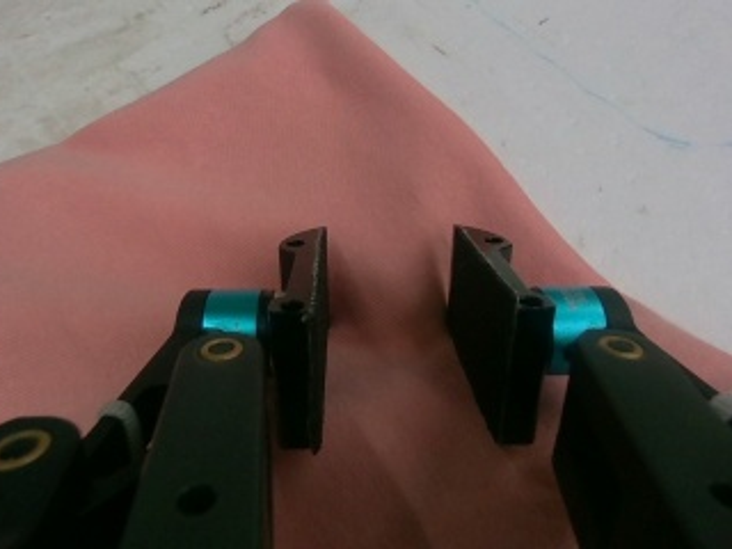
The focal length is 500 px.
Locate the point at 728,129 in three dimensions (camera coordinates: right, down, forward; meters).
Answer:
(0.109, -0.044, 0.155)

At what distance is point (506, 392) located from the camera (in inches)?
3.17

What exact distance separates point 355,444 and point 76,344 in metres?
0.057

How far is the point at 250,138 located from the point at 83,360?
0.073 metres

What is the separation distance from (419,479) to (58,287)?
8.0 cm

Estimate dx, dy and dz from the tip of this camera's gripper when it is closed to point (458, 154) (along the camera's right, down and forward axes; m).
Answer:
(0.020, -0.036, 0.011)

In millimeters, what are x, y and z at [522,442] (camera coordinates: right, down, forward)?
(26, 28, 84)

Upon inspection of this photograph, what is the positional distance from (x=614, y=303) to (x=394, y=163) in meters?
0.063

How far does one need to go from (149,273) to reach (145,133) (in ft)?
0.170

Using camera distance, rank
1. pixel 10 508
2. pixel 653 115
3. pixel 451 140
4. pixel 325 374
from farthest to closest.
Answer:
pixel 653 115, pixel 451 140, pixel 325 374, pixel 10 508

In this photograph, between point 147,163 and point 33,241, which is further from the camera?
point 147,163

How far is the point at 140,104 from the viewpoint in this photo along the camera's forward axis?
0.137 metres

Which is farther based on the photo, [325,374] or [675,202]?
[675,202]

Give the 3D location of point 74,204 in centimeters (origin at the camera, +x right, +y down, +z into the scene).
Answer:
(-7.4, -1.8, 12.3)

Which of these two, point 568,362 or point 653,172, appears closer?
point 568,362

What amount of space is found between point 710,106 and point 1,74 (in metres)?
0.219

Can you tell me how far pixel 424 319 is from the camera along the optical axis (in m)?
0.104

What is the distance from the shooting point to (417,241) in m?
0.111

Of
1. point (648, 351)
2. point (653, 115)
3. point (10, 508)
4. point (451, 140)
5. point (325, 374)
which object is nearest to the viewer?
point (10, 508)

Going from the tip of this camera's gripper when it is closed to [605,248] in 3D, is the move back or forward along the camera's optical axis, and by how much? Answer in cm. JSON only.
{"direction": "forward", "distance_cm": 2.2}

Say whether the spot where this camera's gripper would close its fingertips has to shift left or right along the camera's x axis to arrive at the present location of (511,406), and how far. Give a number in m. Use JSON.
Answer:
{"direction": "right", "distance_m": 0.020}

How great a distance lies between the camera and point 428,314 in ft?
0.343

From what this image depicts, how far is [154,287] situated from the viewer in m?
0.101

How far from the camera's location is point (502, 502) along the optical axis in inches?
3.50

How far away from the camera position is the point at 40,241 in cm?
10.4

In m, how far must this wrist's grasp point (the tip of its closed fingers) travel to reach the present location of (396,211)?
0.021

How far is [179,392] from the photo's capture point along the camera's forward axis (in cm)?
6.1
